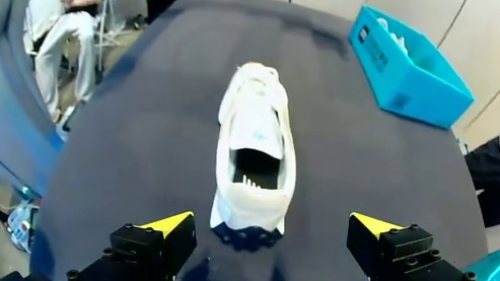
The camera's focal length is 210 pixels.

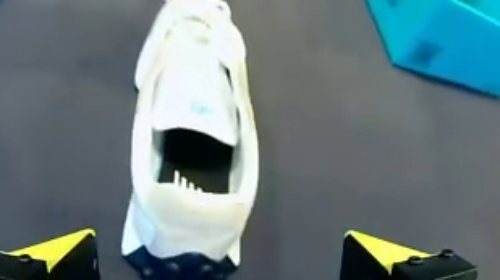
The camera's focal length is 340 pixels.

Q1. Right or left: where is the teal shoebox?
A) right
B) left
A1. A

